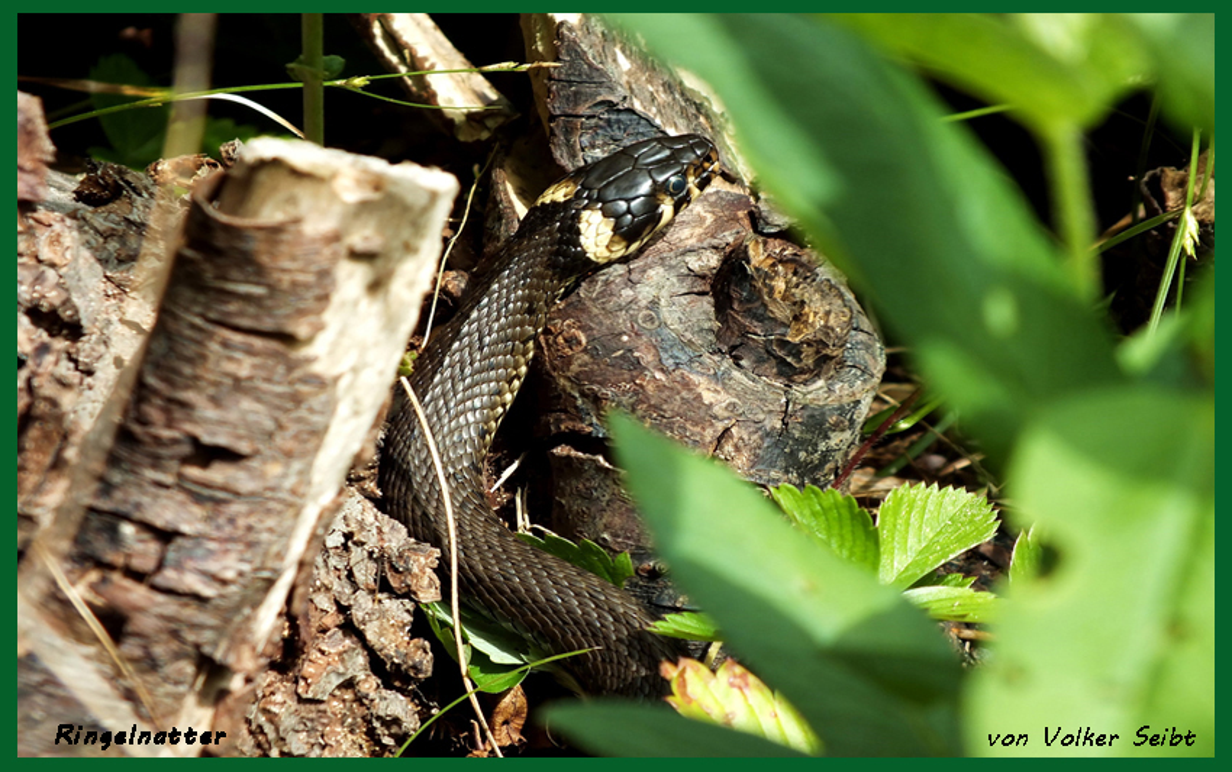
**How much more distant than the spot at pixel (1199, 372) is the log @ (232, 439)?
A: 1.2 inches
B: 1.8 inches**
B

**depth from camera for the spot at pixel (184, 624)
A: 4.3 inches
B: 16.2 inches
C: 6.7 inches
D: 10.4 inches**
C

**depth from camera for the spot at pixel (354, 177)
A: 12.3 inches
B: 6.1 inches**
B

